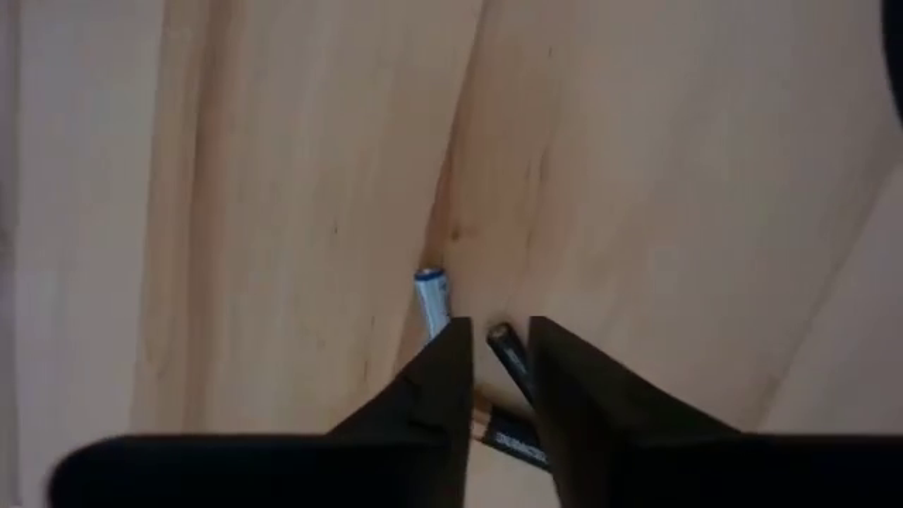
Operator: Left or right: where is the silvery battery relative to the jaws?
Robot: Left
Operator: In this picture, how far from the camera is the silvery battery?
Robot: 14.9 centimetres
